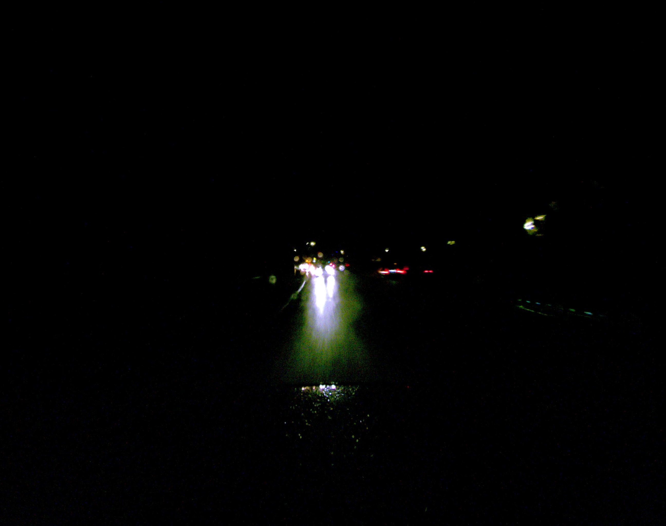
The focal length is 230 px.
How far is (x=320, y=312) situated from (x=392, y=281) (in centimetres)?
1324

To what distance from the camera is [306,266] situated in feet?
230

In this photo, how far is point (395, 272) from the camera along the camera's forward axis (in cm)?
1809

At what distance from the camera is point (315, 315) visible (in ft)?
25.4

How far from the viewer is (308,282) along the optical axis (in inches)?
827

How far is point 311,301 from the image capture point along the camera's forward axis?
10592 millimetres

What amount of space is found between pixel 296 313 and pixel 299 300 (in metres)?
3.10

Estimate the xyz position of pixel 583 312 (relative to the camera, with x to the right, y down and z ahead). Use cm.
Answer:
(757, 142, 711)

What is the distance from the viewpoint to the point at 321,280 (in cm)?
2265

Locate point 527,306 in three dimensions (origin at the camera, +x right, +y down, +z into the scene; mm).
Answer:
(6751, 1419, 8153)

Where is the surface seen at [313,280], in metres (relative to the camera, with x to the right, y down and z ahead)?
(-2.10, 1.48, 23.80)

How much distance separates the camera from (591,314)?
678cm

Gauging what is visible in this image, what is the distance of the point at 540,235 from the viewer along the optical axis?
36987 mm

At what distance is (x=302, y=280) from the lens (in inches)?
867
